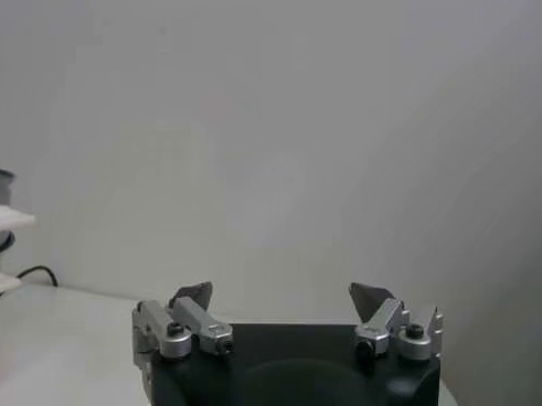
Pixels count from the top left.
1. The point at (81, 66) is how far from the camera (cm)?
61.2 centimetres.
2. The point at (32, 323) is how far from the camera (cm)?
51.3 centimetres.
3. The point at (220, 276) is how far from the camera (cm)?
62.0 centimetres.
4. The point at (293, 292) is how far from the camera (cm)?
61.0 centimetres.
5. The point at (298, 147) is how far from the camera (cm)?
58.4 centimetres.
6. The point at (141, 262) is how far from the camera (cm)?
63.2 centimetres.
